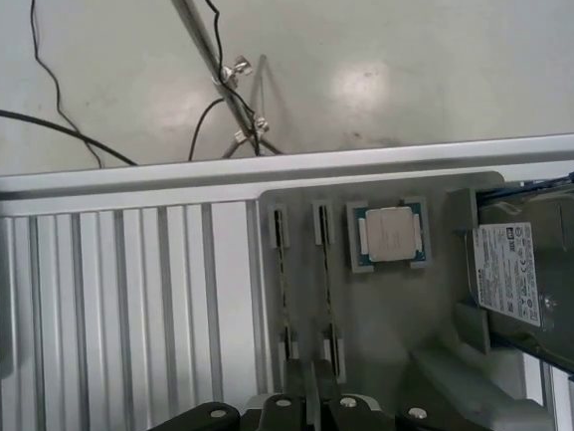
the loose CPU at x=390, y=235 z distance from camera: 31.8 cm
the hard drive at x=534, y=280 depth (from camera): 23.1 cm
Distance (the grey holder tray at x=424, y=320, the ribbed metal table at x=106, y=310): 27.6 cm
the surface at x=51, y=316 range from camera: 34.0 cm
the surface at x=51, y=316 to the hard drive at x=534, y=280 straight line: 37.7 cm
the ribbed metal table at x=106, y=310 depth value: 34.1 cm
